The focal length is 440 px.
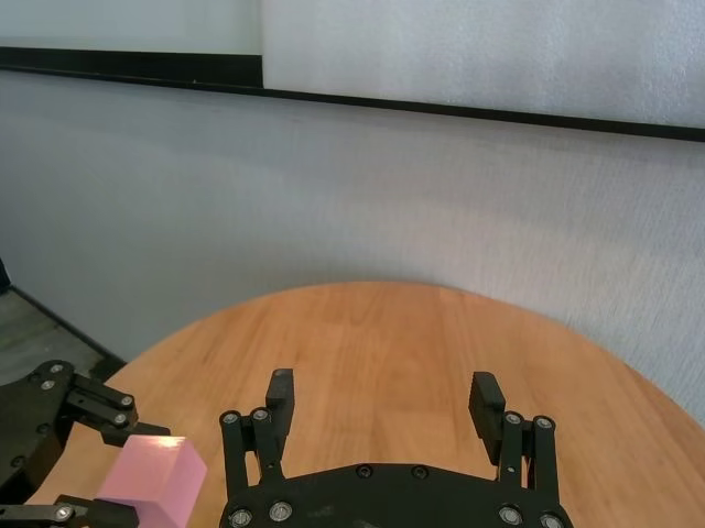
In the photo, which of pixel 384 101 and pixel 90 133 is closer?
pixel 384 101

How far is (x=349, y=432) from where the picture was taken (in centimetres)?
39.6

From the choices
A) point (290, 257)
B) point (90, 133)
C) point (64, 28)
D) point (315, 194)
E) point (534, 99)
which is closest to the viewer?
point (534, 99)

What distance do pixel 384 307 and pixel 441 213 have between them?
0.149 metres

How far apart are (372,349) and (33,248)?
1703mm

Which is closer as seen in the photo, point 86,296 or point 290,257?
point 290,257

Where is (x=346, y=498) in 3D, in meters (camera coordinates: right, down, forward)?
(-0.001, 0.057, 0.106)

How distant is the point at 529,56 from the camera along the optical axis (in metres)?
0.438

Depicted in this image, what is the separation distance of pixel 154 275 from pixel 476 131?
0.947 m

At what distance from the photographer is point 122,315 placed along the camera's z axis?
4.581 ft

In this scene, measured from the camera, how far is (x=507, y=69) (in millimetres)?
454

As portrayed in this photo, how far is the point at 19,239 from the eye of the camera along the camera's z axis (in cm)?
171.5

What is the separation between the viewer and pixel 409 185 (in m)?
0.604

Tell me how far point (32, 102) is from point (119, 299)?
1.961 feet

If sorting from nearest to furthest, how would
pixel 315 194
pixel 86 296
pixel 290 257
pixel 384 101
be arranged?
pixel 384 101 < pixel 315 194 < pixel 290 257 < pixel 86 296

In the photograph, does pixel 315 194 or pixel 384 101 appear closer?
pixel 384 101

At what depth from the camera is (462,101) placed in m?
0.492

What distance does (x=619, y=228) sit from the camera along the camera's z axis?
1.548 feet

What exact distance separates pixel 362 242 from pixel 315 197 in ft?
0.357

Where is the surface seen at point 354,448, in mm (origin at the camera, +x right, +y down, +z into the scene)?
(2, 160, 381)

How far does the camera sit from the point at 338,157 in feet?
2.141

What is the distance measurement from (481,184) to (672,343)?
28.2 centimetres

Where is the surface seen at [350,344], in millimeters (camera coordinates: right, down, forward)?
(-2, 92, 510)
